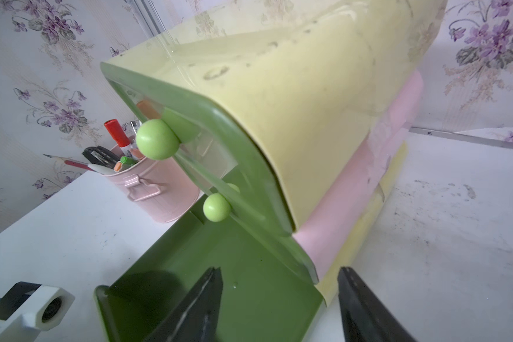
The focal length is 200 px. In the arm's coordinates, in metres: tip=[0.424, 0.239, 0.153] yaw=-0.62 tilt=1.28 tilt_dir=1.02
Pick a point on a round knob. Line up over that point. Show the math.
Round knob: pixel (157, 141)
Where the gripper would land: (309, 330)
Offset right in the picture ≈ -0.061 m
Offset up in the picture ≈ 0.058 m
Picture right, in the arm's axes = (cos(yaw), sin(yaw)) = (cos(-0.62), sin(-0.62)) = (0.814, -0.581)
Picture up, in the arm's axes = (-sin(yaw), cos(yaw)) = (0.581, 0.814)
Move = offset right × picture right + offset up × picture up = -0.061 × (0.814, -0.581) + 0.058 × (0.581, 0.814) = (-0.016, 0.083) m
Target = tip + move = (0.424, 0.239) + (-0.016, 0.083) = (0.408, 0.322) m
Distance to move = √((-0.016)² + 0.083²) = 0.085 m
Lined up before the move (within 0.02 m)? 0.085 ≥ 0.02, so no
